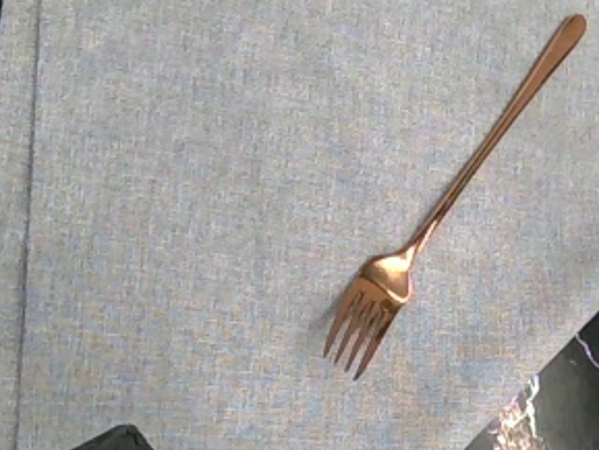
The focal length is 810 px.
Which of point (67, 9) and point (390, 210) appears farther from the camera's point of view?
point (390, 210)

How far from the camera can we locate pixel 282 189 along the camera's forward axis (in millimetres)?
333

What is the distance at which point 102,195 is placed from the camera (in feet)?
1.019

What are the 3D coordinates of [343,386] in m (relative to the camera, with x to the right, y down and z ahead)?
(0.018, 0.066, 0.326)

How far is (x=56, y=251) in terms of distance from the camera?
11.90 inches

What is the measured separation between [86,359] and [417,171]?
15.6 centimetres

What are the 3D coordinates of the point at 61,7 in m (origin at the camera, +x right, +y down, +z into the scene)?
(-0.085, -0.077, 0.318)

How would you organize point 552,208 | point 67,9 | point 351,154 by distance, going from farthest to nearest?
point 552,208 > point 351,154 > point 67,9

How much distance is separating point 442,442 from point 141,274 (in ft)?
0.464

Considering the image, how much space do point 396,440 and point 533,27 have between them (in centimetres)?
20.2

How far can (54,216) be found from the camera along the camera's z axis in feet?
0.998

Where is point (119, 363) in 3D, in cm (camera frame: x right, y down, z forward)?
(-6.5, 5.1, 30.2)

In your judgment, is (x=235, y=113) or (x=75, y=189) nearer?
(x=75, y=189)

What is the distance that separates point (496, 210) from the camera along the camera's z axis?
361 millimetres

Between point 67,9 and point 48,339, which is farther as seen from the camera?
point 67,9

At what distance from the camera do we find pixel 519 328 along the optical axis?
35.4cm

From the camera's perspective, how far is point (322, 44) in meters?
0.348

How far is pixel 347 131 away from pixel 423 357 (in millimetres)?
100

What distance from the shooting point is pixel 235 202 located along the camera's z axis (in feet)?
1.068

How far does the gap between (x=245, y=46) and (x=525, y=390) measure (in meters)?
0.191

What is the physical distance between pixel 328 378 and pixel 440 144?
11.4cm

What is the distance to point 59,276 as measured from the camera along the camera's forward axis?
30.1 cm

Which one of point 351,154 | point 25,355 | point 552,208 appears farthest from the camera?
point 552,208
